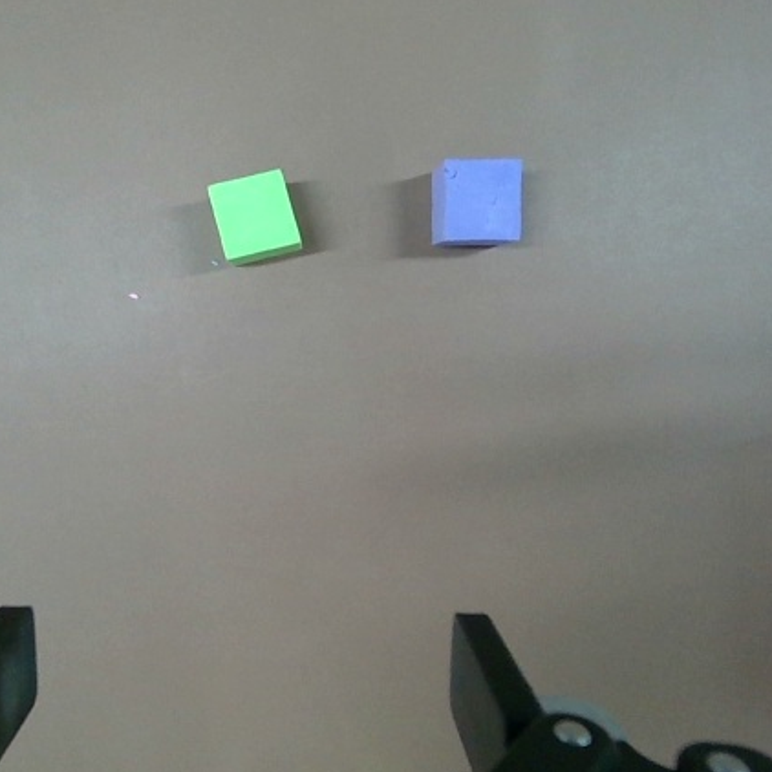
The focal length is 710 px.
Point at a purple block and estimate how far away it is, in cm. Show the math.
Position in the image: (476, 191)
Edges: (477, 160), (477, 244)
Size in the image = 244 - 160 = 84 px
True size: about 6.5 cm
Distance = focal length * true size / size in the image = 710 * 6.5 / 84 = 54.9 cm
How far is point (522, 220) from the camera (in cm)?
60.9
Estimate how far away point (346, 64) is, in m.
0.601
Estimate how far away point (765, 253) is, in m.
0.606
